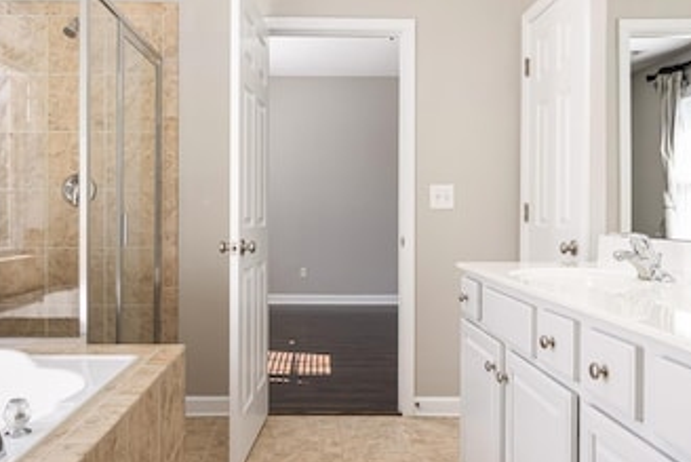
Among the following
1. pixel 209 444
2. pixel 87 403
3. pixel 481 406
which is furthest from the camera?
pixel 209 444

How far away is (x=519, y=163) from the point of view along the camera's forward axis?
3.18m

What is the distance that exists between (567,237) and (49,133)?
2.03m

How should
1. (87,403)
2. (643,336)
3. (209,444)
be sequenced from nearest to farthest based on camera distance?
(643,336), (87,403), (209,444)

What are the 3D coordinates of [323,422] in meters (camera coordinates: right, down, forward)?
(-0.11, 0.95, 3.02)

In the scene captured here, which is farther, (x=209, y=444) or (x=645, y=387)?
(x=209, y=444)

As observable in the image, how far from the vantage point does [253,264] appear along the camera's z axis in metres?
2.73

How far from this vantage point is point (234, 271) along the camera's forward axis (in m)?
2.40

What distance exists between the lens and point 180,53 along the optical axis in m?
3.11

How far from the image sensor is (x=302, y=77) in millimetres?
6813

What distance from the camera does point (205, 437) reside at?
280cm

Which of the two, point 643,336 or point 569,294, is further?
point 569,294

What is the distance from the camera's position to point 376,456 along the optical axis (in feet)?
8.53

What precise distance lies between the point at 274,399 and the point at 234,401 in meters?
1.02

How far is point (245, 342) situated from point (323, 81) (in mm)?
4758

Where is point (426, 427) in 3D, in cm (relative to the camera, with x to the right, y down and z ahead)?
(38, 95, 298)

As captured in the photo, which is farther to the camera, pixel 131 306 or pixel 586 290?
pixel 131 306

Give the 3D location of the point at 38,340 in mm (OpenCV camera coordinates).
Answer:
(-1096, 392, 2151)

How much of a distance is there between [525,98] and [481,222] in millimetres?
641

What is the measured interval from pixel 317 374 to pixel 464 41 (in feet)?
7.06

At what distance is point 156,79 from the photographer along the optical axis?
303 cm

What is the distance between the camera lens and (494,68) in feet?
10.5

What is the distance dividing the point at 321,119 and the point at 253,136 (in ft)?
13.7
